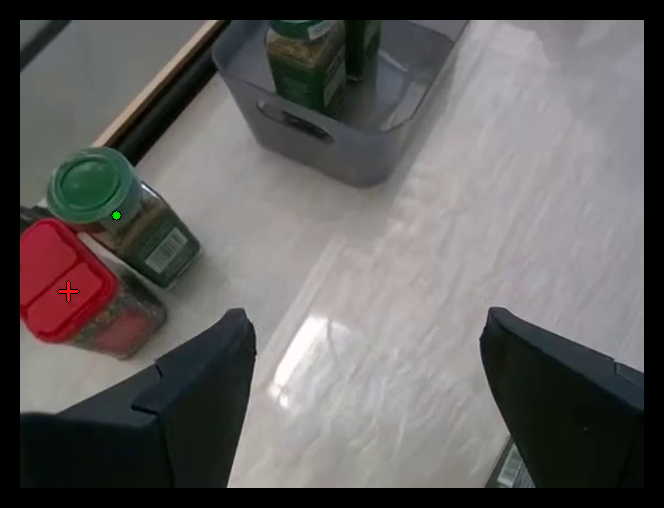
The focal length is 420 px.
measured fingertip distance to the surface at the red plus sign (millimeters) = 184
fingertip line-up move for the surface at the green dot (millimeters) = left: 121 / up: 2
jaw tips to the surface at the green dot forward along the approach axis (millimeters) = 116
